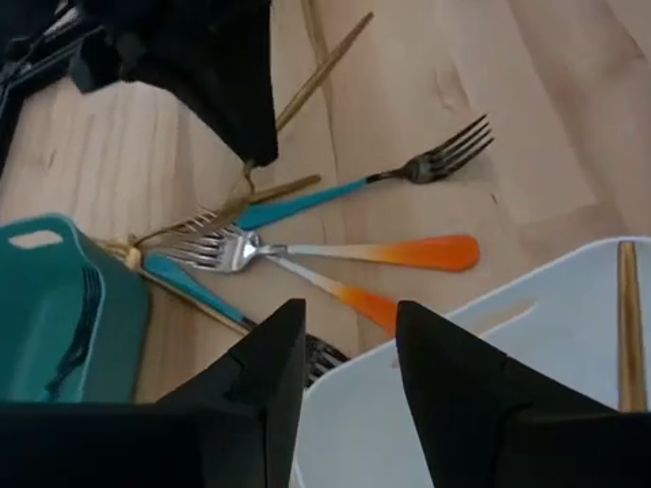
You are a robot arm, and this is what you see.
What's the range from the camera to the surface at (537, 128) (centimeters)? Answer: That's 25 centimeters.
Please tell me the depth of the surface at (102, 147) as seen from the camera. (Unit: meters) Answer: The camera is 0.43 meters from the surface at (102, 147).
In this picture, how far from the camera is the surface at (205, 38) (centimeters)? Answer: Around 18 centimeters.
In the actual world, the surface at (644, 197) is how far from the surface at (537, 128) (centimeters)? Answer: roughly 7 centimeters
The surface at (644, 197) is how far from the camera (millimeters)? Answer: Depth: 216 millimeters.
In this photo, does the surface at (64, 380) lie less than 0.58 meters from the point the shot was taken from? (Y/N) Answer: Y
